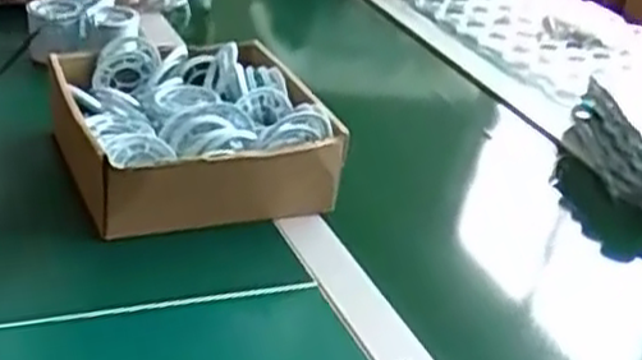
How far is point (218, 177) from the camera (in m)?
0.74
